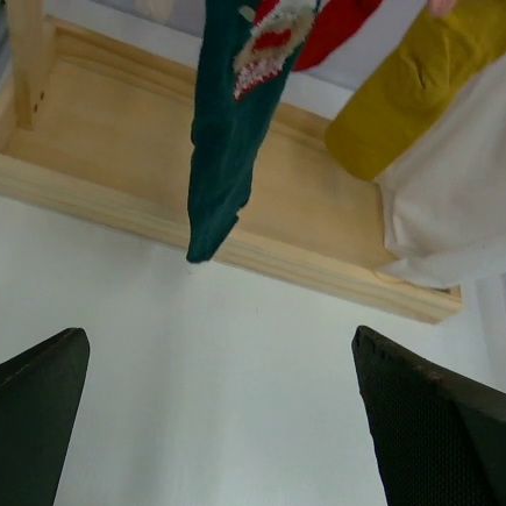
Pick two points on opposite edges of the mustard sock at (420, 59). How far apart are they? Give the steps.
True span ≈ 6.7 cm
Edge pixels: (402, 40), (454, 95)
Apparent span = √((454 − 402)² + (95 − 40)²) = 76 px
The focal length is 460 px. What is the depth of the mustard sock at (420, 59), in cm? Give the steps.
Distance = focal length × true span ÷ apparent span = 460 × 6.7 ÷ 76 = 40.6 cm
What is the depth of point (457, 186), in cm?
51.4
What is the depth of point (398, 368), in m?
0.111
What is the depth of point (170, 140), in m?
0.578
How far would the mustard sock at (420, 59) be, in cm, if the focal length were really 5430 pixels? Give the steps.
Distance = focal length × true span ÷ apparent span = 5430 × 6.7 ÷ 76 = 478.7 cm
